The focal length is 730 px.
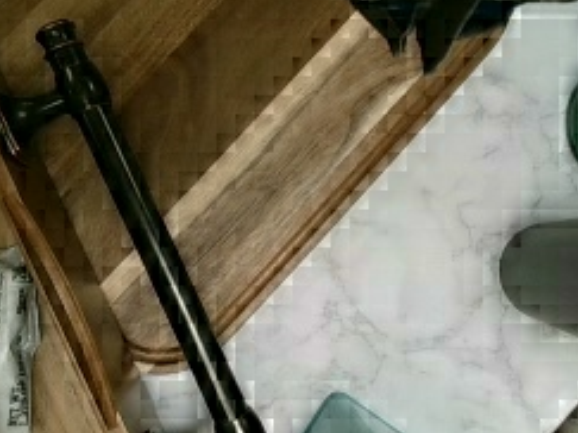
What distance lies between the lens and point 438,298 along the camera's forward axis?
531 mm

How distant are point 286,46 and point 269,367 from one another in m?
0.226

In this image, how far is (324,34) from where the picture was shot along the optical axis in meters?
0.512

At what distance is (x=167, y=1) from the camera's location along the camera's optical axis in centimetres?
50.4

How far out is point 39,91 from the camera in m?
0.496

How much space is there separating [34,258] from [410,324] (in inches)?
10.43

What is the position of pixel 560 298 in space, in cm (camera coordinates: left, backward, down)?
(-15.8, -43.4, 4.7)

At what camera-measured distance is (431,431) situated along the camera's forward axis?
53.1 centimetres

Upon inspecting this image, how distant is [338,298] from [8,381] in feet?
0.733

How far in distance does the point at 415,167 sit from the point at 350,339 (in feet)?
0.429

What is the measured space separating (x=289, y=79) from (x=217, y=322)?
17.6 cm

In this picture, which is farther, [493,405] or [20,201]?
[493,405]

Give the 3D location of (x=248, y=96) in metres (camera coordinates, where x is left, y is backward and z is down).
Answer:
(0.028, -0.509, -0.084)

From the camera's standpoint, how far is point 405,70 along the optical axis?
0.519m

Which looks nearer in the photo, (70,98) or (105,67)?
(70,98)

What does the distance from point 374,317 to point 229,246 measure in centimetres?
11.6

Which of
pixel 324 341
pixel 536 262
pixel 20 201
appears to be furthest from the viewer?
pixel 324 341

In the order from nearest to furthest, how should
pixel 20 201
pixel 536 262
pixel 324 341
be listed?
pixel 20 201 → pixel 536 262 → pixel 324 341

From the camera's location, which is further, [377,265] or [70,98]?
[377,265]

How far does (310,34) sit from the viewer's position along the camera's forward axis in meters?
0.512

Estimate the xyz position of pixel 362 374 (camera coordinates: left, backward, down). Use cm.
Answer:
(-5.2, -52.7, 11.2)

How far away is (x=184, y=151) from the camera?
50.4 cm

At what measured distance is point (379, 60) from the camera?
0.516 m
